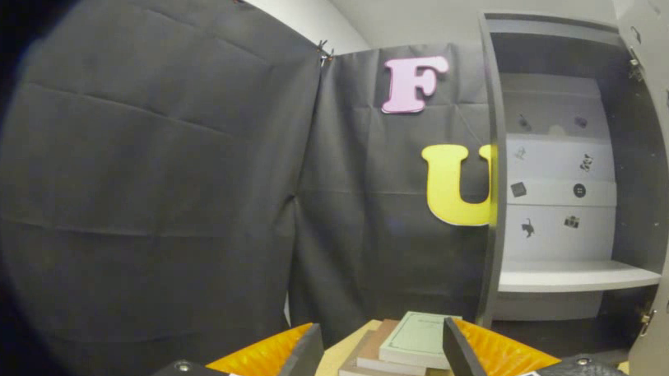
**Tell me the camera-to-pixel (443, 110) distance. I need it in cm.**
94.4

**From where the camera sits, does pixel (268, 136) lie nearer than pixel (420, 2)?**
Yep.

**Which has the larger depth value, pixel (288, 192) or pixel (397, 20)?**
pixel (397, 20)

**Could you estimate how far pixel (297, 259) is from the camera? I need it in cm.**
107.8

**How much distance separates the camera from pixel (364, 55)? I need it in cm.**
118.4

